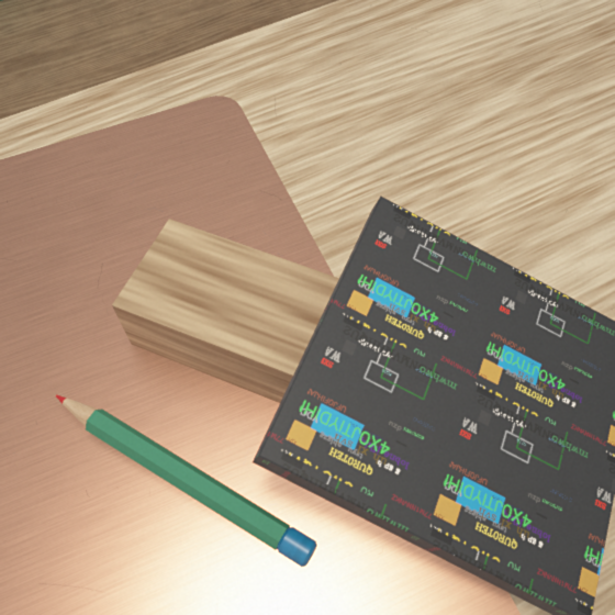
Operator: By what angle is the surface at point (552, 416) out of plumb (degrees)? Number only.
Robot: 74
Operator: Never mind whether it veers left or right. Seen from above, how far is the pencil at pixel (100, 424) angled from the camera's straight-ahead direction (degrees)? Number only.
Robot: 59
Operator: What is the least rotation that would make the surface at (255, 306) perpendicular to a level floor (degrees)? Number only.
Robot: 90
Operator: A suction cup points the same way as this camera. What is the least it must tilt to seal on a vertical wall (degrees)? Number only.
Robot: 59
